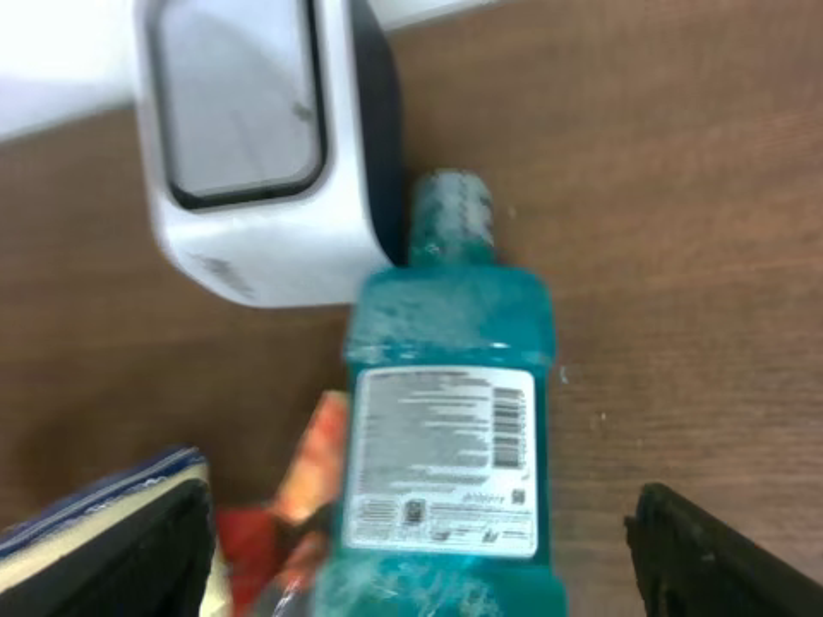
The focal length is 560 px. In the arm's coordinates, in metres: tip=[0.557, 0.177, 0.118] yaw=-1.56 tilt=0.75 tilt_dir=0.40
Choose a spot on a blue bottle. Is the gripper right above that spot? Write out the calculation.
Blue bottle: pixel (443, 521)
Spot straight below the gripper: (501, 487)
Gap right in the image ≈ -0.017 m
Gap up in the image ≈ -0.010 m
Image right, in the arm's axes = (cos(yaw), sin(yaw)) = (cos(-1.56), sin(-1.56)) = (0.011, -1.000)
Image up, in the arm's axes = (-sin(yaw), cos(yaw)) = (1.000, 0.011)
Move = gap right × image right + gap up × image up = -0.017 × (0.011, -1.000) + (-0.010) × (1.000, 0.011) = (-0.010, 0.017) m
New position = tip + move = (0.557, 0.177) + (-0.010, 0.017) = (0.547, 0.194) m
Distance to move = √((-0.010)² + 0.017²) = 0.01972 m
Lined up (within 0.02 m)? 0.01972 < 0.02, so yes
